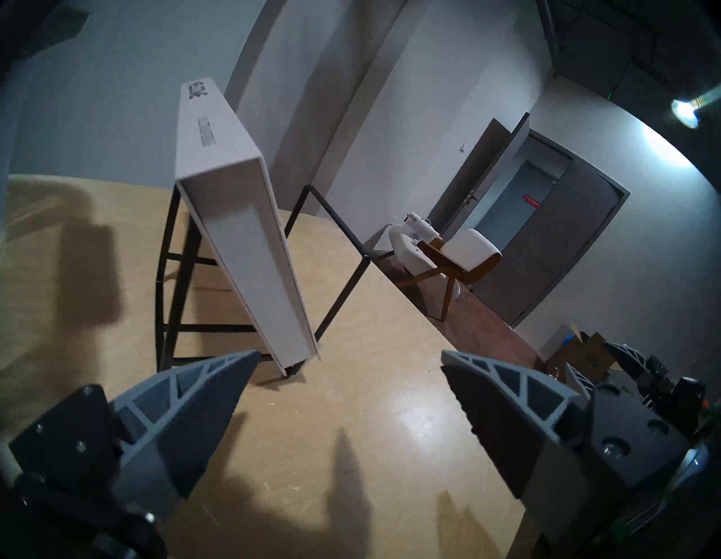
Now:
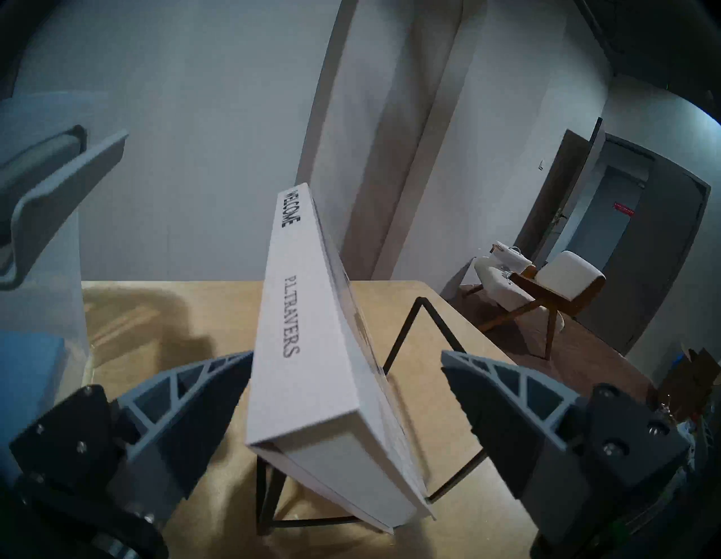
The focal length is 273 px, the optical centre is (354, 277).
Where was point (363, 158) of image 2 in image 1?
[292, 105]
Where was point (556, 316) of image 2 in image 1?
[454, 284]
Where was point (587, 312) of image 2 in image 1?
[482, 285]
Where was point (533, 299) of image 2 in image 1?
[435, 266]
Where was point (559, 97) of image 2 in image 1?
[492, 85]
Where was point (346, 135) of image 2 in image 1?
[277, 77]
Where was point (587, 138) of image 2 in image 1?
[510, 129]
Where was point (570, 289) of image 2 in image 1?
[469, 261]
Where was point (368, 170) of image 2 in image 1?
[296, 118]
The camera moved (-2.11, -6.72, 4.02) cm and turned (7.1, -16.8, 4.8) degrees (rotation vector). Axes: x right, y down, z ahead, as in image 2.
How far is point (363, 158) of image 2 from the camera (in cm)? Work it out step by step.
Match in image 1: (292, 105)
Lens distortion: too large to triangulate
Depth by eye ≈ 151.1 cm
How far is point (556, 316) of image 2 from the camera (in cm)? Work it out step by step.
Match in image 1: (454, 284)
Lens distortion: too large to triangulate
Depth by eye ≈ 187.8 cm
